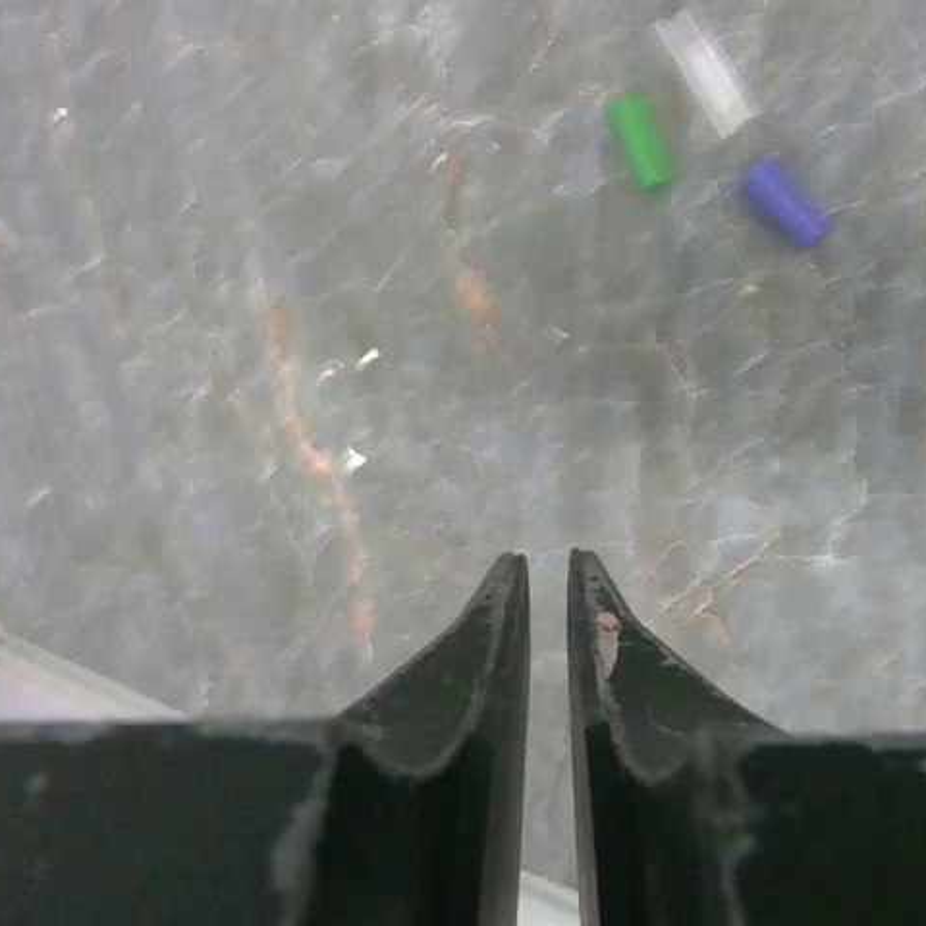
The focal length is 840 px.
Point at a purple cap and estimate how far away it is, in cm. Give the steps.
Location: (784, 203)
Edge pixels: (752, 167), (817, 241)
Size in the image = sqrt((817 - 752)^2 + (241 - 167)^2) = 98 px
True size ≈ 3.2 cm
Depth = focal length * true size / size in the image = 840 * 3.2 / 98 = 27.4 cm
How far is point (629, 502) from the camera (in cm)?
32.0
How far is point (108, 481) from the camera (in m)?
0.419
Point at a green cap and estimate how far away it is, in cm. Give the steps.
Location: (635, 126)
Edge pixels: (621, 94), (660, 184)
Size in the image = sqrt((660 - 621)^2 + (184 - 94)^2) = 98 px
True size ≈ 3.3 cm
Depth = focal length * true size / size in the image = 840 * 3.3 / 98 = 28.3 cm
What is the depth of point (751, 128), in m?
0.269
